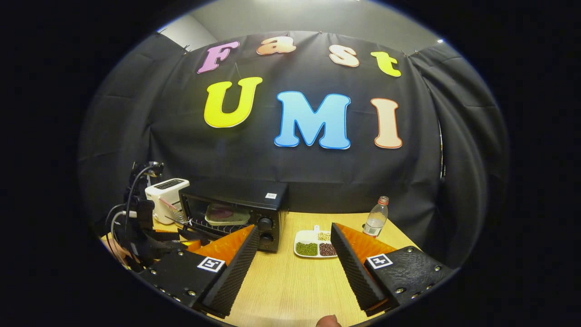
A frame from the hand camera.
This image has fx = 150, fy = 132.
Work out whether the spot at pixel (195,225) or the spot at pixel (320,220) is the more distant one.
the spot at pixel (320,220)
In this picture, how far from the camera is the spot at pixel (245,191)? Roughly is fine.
roughly 42cm
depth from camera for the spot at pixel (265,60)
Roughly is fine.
roughly 56cm
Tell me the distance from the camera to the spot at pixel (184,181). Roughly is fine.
roughly 54cm
